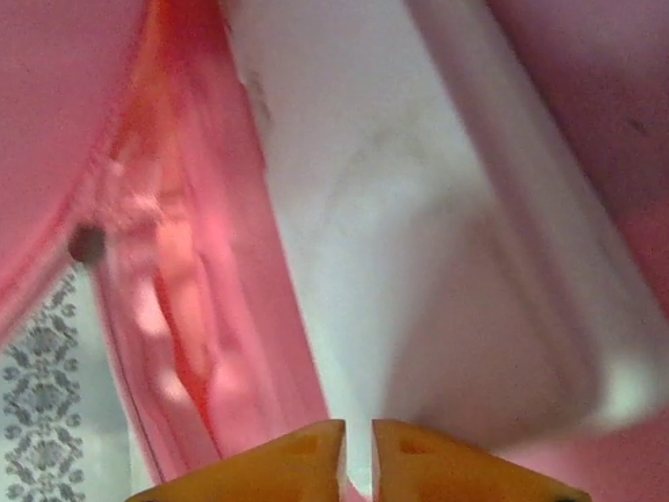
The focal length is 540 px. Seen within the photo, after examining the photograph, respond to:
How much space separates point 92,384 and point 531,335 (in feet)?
2.041

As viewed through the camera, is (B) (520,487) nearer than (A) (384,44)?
Yes

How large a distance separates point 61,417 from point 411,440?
1.986 ft

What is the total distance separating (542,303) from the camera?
0.238 ft

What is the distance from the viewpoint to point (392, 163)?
3.70 inches

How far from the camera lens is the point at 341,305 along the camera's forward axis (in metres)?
0.111

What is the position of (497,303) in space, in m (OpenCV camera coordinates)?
(0.024, 0.008, 0.077)

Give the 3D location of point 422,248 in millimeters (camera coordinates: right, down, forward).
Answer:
(15, 0, 89)

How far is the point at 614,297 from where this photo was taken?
7.3cm

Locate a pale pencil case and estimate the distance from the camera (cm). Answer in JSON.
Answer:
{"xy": [437, 239], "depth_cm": 8.6}

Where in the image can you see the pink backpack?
(16, 75)

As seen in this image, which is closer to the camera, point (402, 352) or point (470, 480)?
point (470, 480)

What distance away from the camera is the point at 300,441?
0.268 feet

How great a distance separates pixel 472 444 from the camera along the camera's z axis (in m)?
0.084

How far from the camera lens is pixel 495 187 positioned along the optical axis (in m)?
0.077

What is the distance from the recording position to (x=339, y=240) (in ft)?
0.361

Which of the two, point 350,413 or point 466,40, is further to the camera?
point 350,413

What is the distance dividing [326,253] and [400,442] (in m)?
0.046

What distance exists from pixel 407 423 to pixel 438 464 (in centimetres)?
1.5
